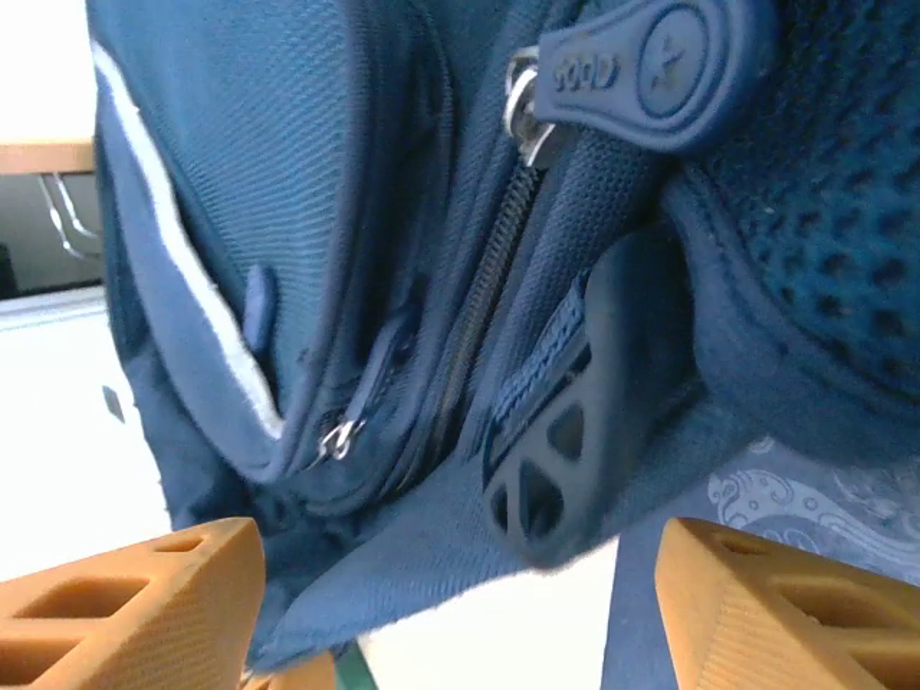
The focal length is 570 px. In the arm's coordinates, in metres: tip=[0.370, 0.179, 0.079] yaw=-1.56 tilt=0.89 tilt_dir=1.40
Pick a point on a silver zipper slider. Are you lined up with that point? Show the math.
Silver zipper slider: pixel (541, 140)
Where the gripper would land, going straight down: (460, 545)
Offset right in the picture ≈ 0.007 m
Offset up in the picture ≈ 0.063 m
Picture right, in the arm's axes = (cos(yaw), sin(yaw)) = (cos(-1.56), sin(-1.56)) = (0.011, -1.000)
Picture up, in the arm's axes = (-sin(yaw), cos(yaw)) = (1.000, 0.011)
Move = offset right × picture right + offset up × picture up = 0.007 × (0.011, -1.000) + 0.063 × (1.000, 0.011) = (0.063, -0.006) m
New position = tip + move = (0.370, 0.179) + (0.063, -0.006) = (0.433, 0.173) m
Distance to move = √(0.063² + (-0.006)²) = 0.063 m
Lined up (within 0.02 m)? 0.063 ≥ 0.02, so no
